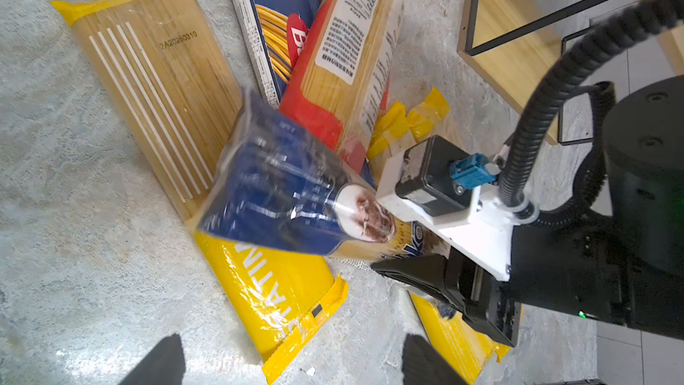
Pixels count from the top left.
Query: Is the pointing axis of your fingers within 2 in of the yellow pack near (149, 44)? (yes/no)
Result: No.
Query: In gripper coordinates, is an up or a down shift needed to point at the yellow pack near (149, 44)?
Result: It's up.
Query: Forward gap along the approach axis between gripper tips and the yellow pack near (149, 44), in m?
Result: About 0.148 m, forward only.
